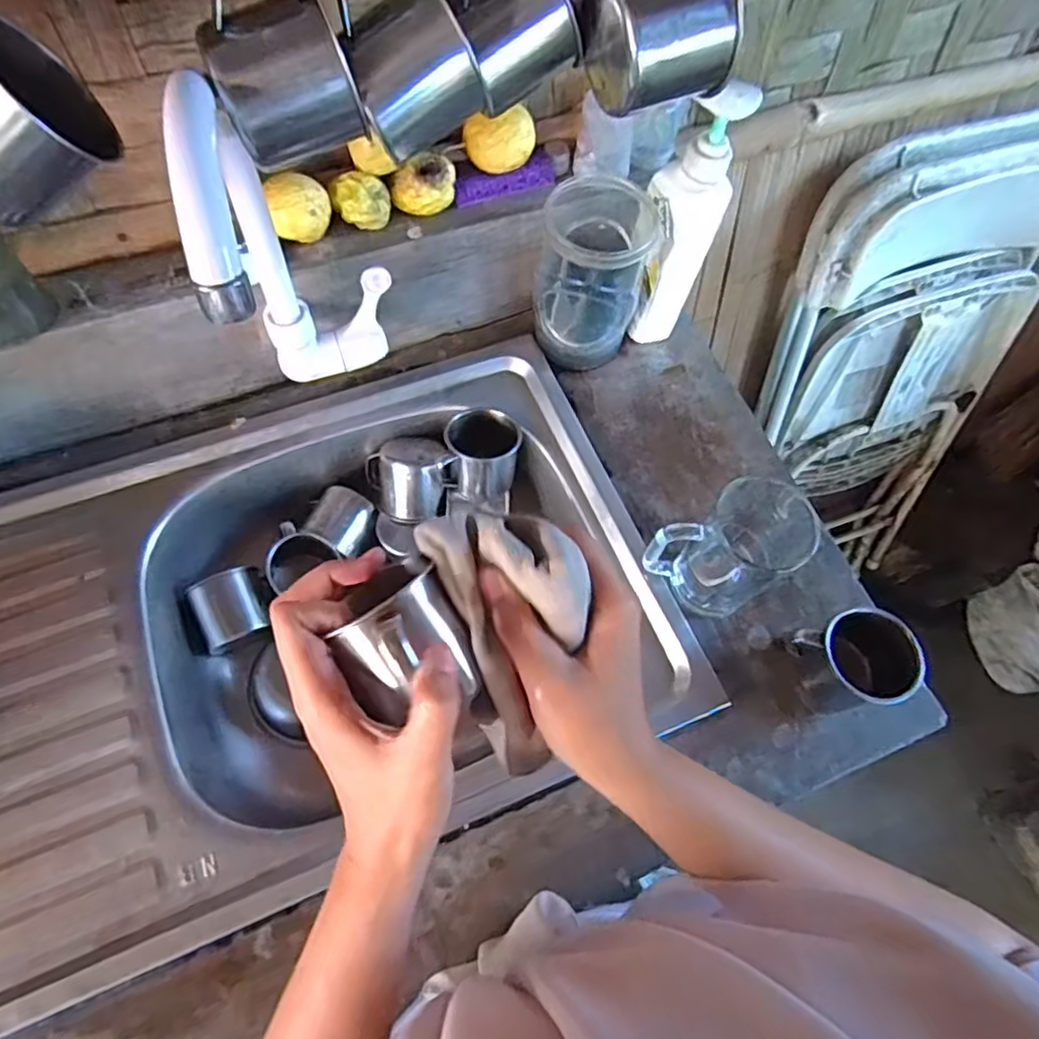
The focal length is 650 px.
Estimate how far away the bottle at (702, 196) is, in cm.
58.2
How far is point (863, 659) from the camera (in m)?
0.480
